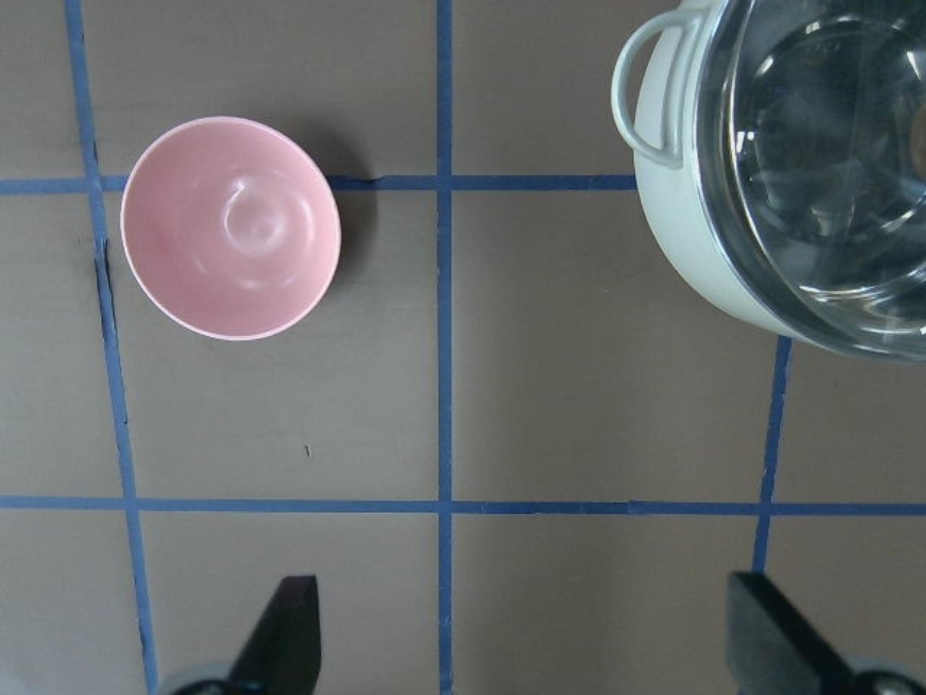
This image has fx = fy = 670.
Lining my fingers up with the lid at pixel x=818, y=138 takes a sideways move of 19.8 cm to the right.
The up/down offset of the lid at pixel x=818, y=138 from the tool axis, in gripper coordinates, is 15.8 cm up.
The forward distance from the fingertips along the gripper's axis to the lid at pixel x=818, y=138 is 25.7 cm.
